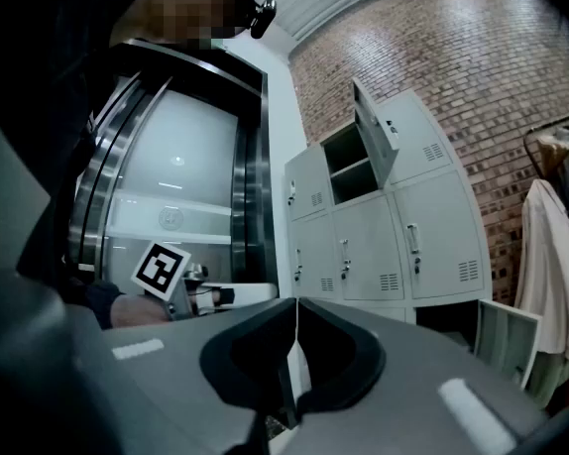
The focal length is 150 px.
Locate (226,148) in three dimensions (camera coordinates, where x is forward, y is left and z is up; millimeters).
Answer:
(1023, 447, 595)

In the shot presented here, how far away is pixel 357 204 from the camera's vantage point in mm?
613

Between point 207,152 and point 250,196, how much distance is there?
446 mm

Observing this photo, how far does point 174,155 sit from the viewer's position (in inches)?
30.50

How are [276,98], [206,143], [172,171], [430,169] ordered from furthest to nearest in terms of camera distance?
1. [276,98]
2. [206,143]
3. [172,171]
4. [430,169]

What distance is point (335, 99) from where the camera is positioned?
1.20 meters

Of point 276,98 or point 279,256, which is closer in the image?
point 279,256

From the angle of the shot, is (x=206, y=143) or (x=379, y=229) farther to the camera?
(x=206, y=143)

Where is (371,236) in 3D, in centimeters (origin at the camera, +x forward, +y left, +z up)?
(55.6, -35.4, -3.9)

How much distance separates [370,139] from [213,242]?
3.093 ft

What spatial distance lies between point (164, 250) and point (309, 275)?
700 millimetres

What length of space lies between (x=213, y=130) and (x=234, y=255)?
946 millimetres

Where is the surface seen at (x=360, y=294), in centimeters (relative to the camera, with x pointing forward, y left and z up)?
(56.0, -31.6, -28.9)

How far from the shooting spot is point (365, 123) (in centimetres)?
48.9

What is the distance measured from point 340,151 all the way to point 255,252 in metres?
0.80

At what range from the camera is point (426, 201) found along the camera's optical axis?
15.80 inches

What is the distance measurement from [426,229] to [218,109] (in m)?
1.62

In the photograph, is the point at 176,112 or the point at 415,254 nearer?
the point at 415,254

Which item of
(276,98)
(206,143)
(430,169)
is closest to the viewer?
(430,169)

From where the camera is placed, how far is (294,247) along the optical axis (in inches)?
34.10

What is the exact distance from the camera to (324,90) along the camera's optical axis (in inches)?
51.39

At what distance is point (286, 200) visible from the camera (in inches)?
38.11

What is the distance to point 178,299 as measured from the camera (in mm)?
150
